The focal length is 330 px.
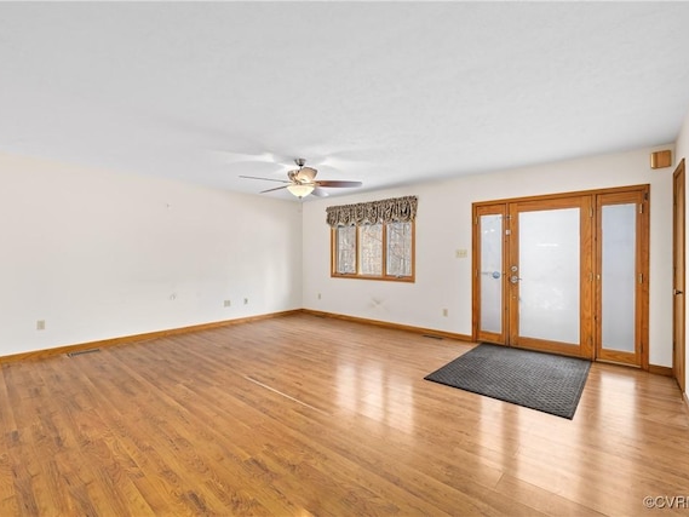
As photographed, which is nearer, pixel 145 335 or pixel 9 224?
pixel 9 224

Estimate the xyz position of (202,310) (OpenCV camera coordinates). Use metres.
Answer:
(-2.50, 0.91, 5.77)

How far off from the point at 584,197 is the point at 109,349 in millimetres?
6526

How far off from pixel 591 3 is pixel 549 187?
3.19 meters

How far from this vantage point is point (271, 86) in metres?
2.37

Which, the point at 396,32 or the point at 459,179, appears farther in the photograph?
the point at 459,179

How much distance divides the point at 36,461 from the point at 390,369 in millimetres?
3023

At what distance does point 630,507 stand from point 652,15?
2502 mm

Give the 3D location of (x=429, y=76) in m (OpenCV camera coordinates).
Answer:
(0.57, -1.23, 2.29)

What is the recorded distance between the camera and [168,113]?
2.78 m

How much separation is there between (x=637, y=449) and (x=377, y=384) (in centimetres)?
194

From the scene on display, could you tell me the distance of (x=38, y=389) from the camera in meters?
3.12

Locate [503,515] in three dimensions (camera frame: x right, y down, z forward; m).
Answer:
(0.78, 1.27, 1.68)

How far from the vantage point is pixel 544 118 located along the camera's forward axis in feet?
9.80

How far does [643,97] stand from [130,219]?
5.99 meters

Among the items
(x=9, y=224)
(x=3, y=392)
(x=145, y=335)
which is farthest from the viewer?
(x=145, y=335)

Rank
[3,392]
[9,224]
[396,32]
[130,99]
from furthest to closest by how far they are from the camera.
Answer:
[9,224], [3,392], [130,99], [396,32]

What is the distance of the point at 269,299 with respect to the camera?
22.4 ft

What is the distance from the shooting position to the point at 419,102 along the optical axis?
266cm

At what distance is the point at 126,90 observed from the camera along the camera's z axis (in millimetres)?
2377

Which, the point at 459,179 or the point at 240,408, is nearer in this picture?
the point at 240,408

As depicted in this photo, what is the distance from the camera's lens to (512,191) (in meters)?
4.74

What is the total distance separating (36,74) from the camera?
7.03 feet
